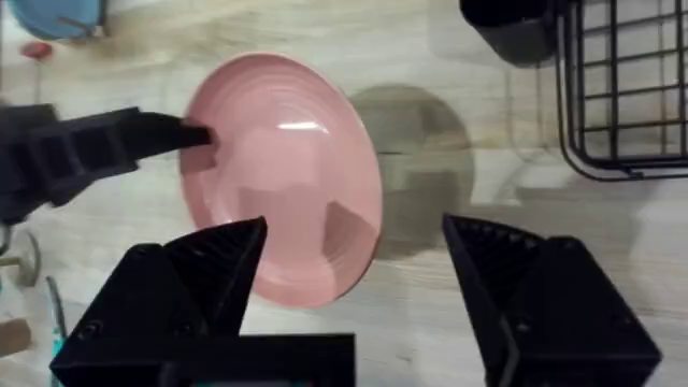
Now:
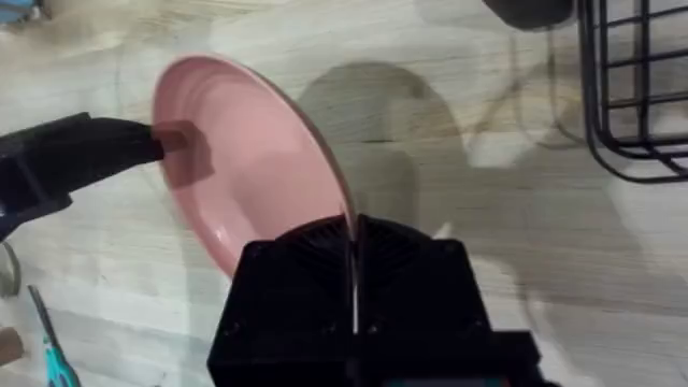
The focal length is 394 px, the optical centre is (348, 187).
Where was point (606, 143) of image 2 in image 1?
[580, 157]
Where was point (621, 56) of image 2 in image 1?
[595, 91]
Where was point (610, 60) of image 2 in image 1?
[585, 94]
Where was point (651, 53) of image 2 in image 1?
[619, 90]
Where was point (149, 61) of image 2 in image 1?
[194, 77]
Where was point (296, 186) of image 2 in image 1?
[327, 163]
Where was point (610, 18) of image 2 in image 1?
[585, 61]
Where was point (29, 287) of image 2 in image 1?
[47, 278]
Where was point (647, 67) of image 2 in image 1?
[616, 101]
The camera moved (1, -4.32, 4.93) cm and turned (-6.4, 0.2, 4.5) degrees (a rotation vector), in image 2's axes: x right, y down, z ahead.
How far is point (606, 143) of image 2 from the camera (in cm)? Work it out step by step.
In image 1: (580, 157)
Lens distortion: small
Corrected for the turn = (580, 157) rotated by (6.4, -0.2, -4.5) degrees = (577, 94)
Disparity in y = 94 - 143 = -49 px
Pixels from centre = 94 - 187 = -93 px
Depth = (focal length * move down - pixels from centre * move ahead) / disparity = (394 * (-4.32) - (-93) * 4.93) / (-49) = (-1702.08 - (-458.49)) / (-49) = -1243.59 / (-49) = 25.4 cm
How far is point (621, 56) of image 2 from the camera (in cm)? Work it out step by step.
In image 1: (595, 91)
Lens distortion: small
Corrected for the turn = (595, 91) rotated by (6.4, -0.2, -4.5) degrees = (592, 23)
Disparity in y = 23 - 56 = -33 px
Pixels from centre = 23 - 187 = -164 px
Depth = (focal length * move down - pixels from centre * move ahead) / disparity = (394 * (-4.32) - (-164) * 4.93) / (-33) = (-1702.08 - (-808.52)) / (-33) = -893.56 / (-33) = 27.1 cm
